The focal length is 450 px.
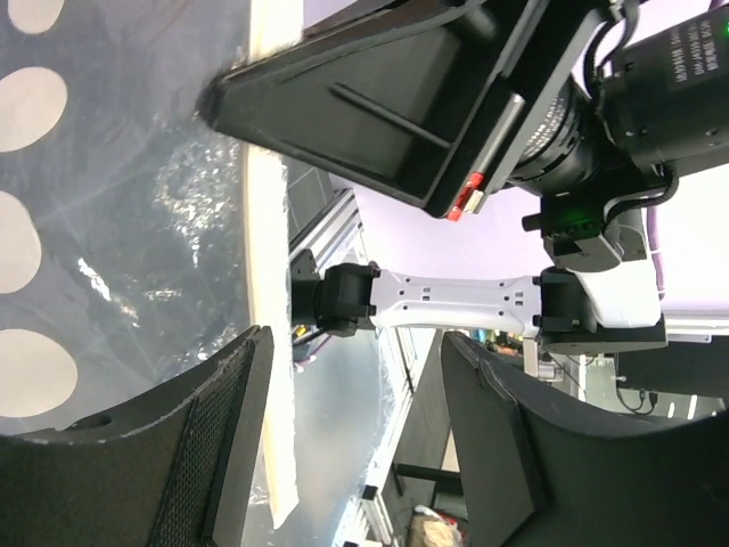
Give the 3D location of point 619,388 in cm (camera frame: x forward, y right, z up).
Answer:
(99.9, 57.1, -25.2)

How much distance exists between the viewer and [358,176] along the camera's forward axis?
0.487 feet

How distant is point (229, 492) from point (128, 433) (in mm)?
47

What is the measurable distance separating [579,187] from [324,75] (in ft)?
0.571

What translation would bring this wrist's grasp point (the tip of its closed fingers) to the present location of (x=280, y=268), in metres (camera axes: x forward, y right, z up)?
(0.005, -0.026, 0.021)

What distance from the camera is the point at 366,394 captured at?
2.952 feet

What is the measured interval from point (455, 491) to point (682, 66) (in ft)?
14.469

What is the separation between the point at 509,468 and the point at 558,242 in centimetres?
21.1

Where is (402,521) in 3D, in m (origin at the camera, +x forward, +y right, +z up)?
(3.611, 0.301, -1.994)

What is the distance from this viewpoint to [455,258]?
0.864 m

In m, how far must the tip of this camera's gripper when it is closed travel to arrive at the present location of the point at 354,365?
0.718

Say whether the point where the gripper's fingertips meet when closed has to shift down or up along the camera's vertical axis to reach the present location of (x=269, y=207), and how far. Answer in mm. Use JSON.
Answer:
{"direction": "up", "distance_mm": 40}

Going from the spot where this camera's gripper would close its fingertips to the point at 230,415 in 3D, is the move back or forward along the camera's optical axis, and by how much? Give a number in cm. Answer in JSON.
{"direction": "back", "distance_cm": 4.6}

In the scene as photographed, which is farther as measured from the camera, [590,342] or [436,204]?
[590,342]

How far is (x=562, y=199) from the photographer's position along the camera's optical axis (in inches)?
10.00

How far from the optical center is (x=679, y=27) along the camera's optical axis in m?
0.183

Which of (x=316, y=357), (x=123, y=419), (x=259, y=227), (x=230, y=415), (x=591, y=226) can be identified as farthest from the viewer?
(x=316, y=357)

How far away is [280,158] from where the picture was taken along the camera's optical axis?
5.56 inches

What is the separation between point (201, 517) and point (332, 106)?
0.367 feet

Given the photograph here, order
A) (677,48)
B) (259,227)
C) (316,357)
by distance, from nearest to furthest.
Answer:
(259,227) < (677,48) < (316,357)

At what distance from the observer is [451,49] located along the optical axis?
14.9cm

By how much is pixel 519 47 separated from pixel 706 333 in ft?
2.690

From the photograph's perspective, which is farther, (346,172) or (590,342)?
(590,342)

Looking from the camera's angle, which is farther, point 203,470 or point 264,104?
point 264,104

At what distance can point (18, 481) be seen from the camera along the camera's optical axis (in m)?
0.044

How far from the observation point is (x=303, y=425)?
67.4 centimetres

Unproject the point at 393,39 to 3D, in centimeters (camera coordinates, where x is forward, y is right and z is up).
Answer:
(13.1, 0.8, 7.0)
